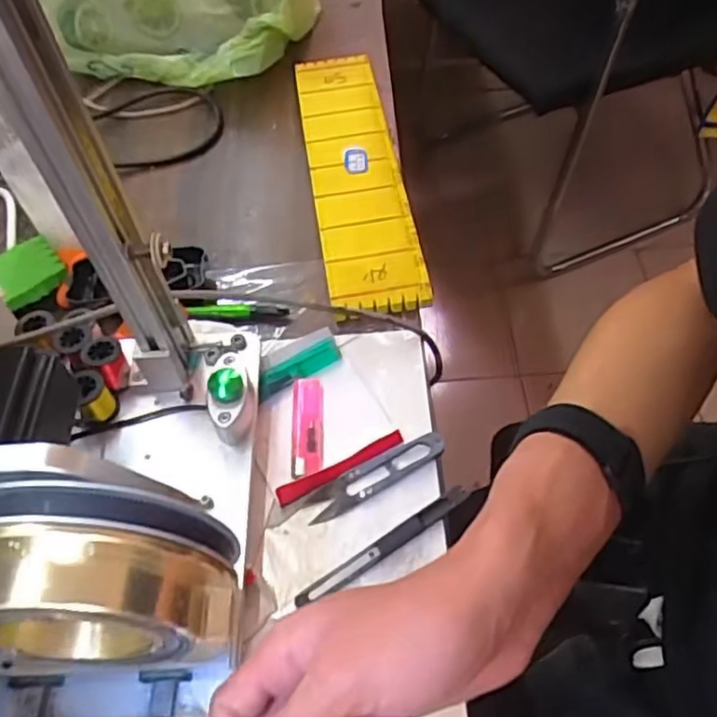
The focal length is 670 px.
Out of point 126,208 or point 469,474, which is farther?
point 469,474

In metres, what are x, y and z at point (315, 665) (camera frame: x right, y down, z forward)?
(-0.015, 0.110, 0.241)

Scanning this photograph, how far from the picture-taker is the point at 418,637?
23.6 centimetres

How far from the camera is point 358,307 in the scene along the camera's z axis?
527mm

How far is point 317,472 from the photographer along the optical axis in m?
0.450

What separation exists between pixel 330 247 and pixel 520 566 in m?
0.356

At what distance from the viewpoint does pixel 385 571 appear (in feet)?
1.384

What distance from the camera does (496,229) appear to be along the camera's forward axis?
1.437 meters

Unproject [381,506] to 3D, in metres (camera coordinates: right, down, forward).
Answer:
(0.015, 0.097, 0.442)

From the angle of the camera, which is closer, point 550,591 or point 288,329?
point 550,591

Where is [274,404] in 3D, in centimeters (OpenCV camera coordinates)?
(-6.1, 3.4, 49.1)

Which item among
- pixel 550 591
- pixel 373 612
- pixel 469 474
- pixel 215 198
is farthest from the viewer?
pixel 469 474

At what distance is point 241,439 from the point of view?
45.7 cm

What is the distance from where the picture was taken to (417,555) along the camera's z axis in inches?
16.75

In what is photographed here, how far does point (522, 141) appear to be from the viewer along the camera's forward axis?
145.9 centimetres

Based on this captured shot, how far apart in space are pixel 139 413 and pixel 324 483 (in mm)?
144

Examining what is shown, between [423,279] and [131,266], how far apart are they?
0.231 meters

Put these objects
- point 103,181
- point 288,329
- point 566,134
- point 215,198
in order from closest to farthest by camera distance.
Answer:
point 103,181 → point 288,329 → point 215,198 → point 566,134

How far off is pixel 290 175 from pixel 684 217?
982mm

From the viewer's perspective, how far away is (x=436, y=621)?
0.780 feet

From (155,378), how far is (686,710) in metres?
0.397

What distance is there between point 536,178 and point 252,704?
4.532 feet

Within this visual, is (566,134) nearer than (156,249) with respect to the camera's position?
No
